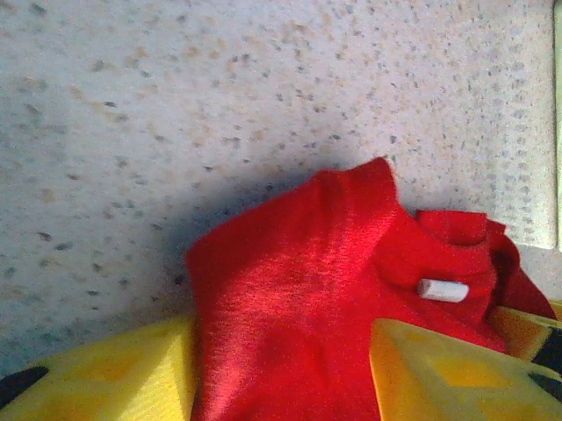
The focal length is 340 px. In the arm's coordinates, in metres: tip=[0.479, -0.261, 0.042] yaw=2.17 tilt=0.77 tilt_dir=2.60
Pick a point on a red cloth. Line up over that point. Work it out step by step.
Red cloth: at (299, 289)
Going straight down, the gripper lands at: (273, 328)
Offset right in the image ≈ 0.007 m
Offset up in the image ≈ 0.011 m
Image right, in the arm's axes = (cos(yaw), sin(yaw)) = (cos(2.17), sin(2.17)) = (-0.564, 0.826)
Image up, in the arm's axes = (-sin(yaw), cos(yaw)) = (-0.826, -0.564)
Move = offset right * image right + offset up * image up = 0.007 * (-0.564, 0.826) + 0.011 * (-0.826, -0.564) = (-0.013, 0.000) m
Target = tip + move = (0.479, -0.261) + (-0.013, 0.000) = (0.466, -0.261) m
Length of the move = sqrt((-0.013)^2 + 0.000^2) = 0.013 m
Lined up before moving (within 0.02 m)? 0.013 < 0.02, so yes
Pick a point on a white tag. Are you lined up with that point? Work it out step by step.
White tag: at (442, 289)
Going straight down, the gripper lands at: (273, 328)
Offset right in the image ≈ 0.099 m
Offset up in the image ≈ -0.015 m, ignoring height (the point only appears above the landing spot because of the viewpoint)
Image right, in the arm's axes = (cos(yaw), sin(yaw)) = (cos(2.17), sin(2.17)) = (-0.564, 0.826)
Image up, in the arm's axes = (-sin(yaw), cos(yaw)) = (-0.826, -0.564)
Move = offset right * image right + offset up * image up = 0.099 * (-0.564, 0.826) + (-0.015) * (-0.826, -0.564) = (-0.043, 0.090) m
Target = tip + move = (0.479, -0.261) + (-0.043, 0.090) = (0.436, -0.171) m
Length of the move = sqrt((-0.043)^2 + 0.090^2) = 0.100 m
Lined up (within 0.02 m)? 0.100 >= 0.02, so no
